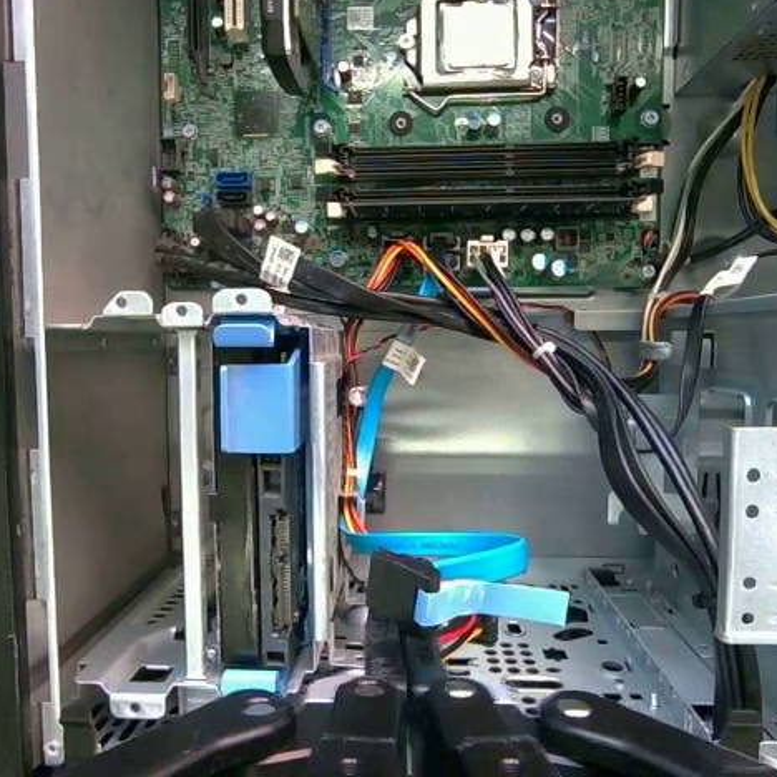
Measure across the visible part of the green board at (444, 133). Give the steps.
Actual span ≈ 24.3 cm
Edges: (163, 133), (661, 133)
Apparent span = 661 - 163 = 498 px
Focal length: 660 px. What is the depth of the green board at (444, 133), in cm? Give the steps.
Distance from the camera = focal length · actual span / apparent span = 660 · 24.3 / 498 = 32.2 cm
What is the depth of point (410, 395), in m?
0.347
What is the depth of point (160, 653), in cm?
22.4
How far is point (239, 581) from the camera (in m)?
0.201
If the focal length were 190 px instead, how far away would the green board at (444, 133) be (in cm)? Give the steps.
Distance from the camera = focal length · actual span / apparent span = 190 · 24.3 / 498 = 9.3 cm
